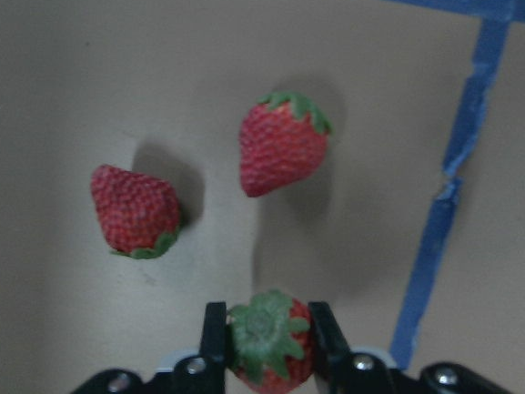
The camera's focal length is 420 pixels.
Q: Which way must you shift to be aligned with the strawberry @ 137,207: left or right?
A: Should be left.
